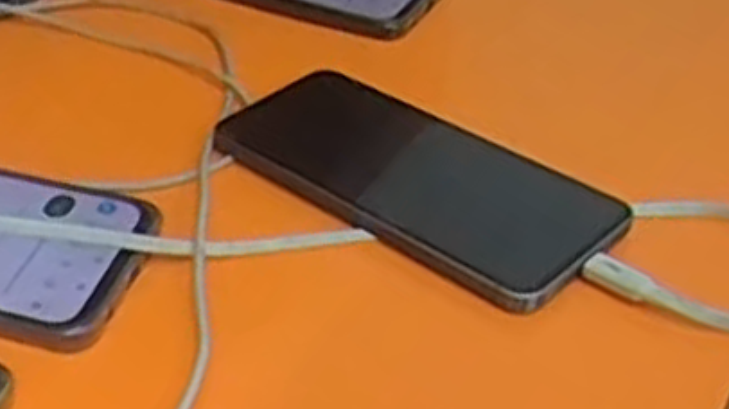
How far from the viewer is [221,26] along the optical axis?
582mm

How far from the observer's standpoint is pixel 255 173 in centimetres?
49.0

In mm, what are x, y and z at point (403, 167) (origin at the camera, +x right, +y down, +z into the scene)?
(16, -16, 503)

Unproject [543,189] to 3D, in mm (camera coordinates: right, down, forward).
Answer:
(70, -7, 482)

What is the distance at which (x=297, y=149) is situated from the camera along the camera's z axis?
49.4 cm

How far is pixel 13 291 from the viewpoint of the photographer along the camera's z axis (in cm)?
40.8

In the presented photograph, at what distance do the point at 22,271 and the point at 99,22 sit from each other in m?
0.200

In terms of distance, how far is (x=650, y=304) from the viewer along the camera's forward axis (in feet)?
1.407

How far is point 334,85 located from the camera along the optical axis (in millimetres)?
526

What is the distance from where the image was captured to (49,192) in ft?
1.475

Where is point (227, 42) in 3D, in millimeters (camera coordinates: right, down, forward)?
(-68, -80, 572)

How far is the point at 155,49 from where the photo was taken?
22.18 inches

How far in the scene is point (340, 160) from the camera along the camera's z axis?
500mm
